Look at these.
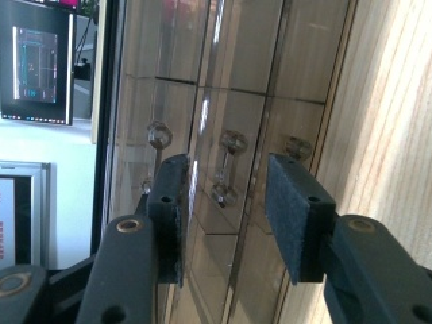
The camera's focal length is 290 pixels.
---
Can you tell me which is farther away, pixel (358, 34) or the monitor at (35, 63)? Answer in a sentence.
The monitor at (35, 63) is more distant.
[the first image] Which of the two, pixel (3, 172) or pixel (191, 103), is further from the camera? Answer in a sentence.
Pixel (3, 172) is further.
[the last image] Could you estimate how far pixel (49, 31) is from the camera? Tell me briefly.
Looks like 1.405 m.
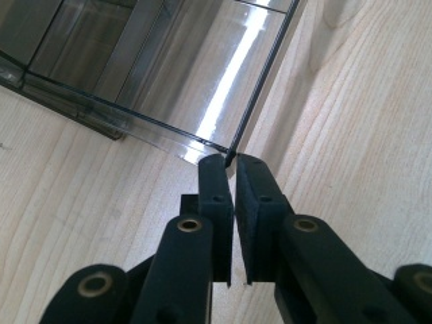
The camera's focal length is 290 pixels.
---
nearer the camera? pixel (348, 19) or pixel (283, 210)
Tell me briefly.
Pixel (283, 210), I think.
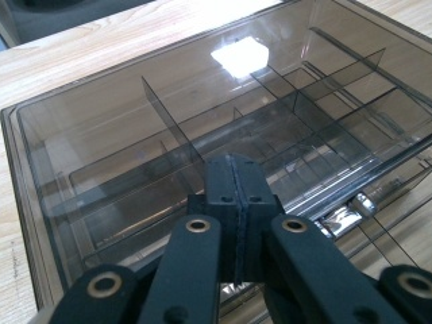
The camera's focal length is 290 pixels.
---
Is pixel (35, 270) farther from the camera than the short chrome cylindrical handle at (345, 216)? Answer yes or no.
no
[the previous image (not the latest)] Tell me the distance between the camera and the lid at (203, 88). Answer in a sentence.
The camera is 0.171 m from the lid at (203, 88).
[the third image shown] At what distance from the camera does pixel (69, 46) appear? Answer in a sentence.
That's 0.348 m.
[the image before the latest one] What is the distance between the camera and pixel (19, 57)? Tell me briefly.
0.099 m, roughly.
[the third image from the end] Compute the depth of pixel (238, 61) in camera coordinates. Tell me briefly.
Maybe 0.128 m.
